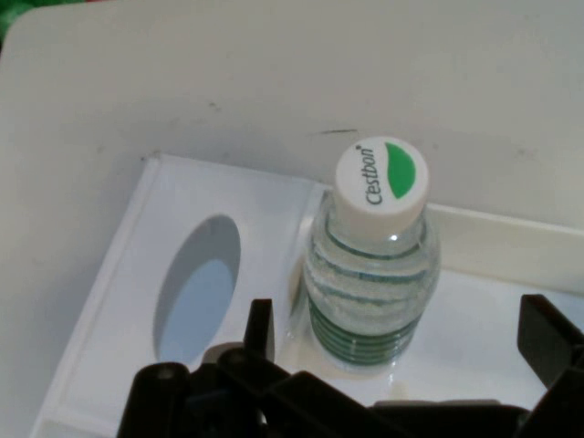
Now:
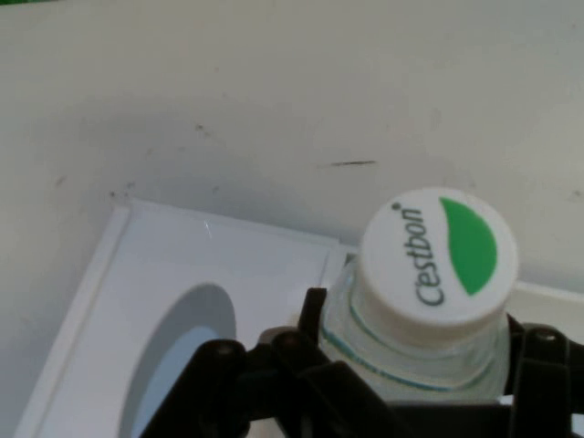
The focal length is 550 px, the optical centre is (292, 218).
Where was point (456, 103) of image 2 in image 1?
[426, 81]
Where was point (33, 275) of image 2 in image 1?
[80, 222]
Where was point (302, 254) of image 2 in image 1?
[290, 192]
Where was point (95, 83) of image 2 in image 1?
[125, 68]
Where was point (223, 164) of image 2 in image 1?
[232, 133]
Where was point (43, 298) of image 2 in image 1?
[89, 240]
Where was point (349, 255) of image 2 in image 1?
[325, 192]
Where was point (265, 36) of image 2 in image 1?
[267, 27]
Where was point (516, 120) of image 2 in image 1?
[475, 94]
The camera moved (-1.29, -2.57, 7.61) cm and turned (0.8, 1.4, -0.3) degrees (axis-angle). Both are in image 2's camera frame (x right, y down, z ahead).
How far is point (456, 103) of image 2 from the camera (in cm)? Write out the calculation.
Match in image 1: (426, 81)
Lens distortion: small
With the camera's turn undone = (426, 81) rotated by (-0.8, -1.4, 0.3) degrees = (412, 91)
Parallax in x = 412 - 456 = -44 px
Pixels from centre = 412 - 292 = 120 px
Depth = (focal length × move right - pixels from centre × move ahead) / parallax = (550 × (-1.29) - 120 × 7.61) / (-44) = (-709.5 - 913.2) / (-44) = -1622.7 / (-44) = 36.9 cm
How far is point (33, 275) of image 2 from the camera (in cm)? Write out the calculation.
Match in image 1: (80, 222)
Lens distortion: small
With the camera's turn undone = (80, 222) rotated by (-0.8, -1.4, 0.3) degrees = (64, 229)
Parallax in y = 229 - 275 = -46 px
Pixels from centre = 229 - 218 = 11 px
Depth = (focal length × move down - pixels from centre × move ahead) / parallax = (550 × (-2.57) - 11 × 7.61) / (-46) = (-1413.5 - 83.71) / (-46) = -1497.21 / (-46) = 32.5 cm
